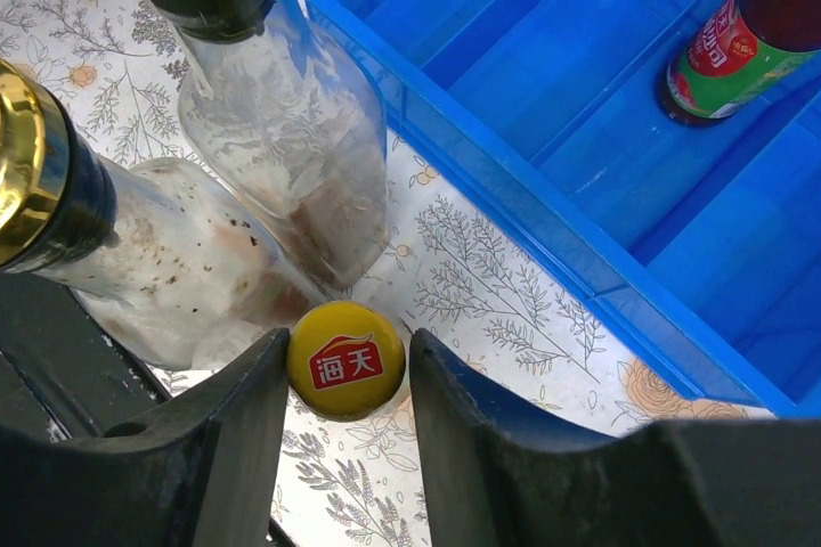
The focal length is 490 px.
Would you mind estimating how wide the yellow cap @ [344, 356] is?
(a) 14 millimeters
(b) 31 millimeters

(b)

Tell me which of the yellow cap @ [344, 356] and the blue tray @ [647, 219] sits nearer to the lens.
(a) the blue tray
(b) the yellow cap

(b)

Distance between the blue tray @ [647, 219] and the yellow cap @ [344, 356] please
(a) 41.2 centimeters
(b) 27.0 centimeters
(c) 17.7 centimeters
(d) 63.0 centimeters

(b)

